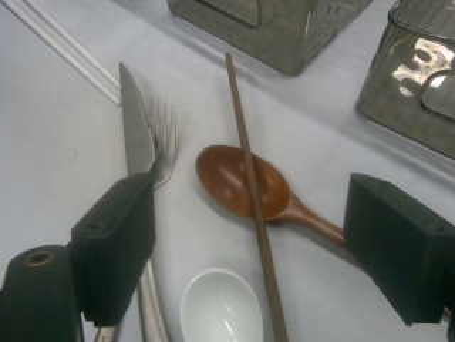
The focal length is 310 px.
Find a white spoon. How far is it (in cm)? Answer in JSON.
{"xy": [221, 314], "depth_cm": 16.4}
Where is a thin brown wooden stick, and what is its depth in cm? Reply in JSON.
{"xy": [275, 305], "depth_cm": 16.5}
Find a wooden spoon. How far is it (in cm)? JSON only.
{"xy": [221, 164], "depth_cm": 19.7}
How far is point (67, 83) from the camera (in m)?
0.271
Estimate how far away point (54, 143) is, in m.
0.243
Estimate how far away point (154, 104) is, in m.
0.250
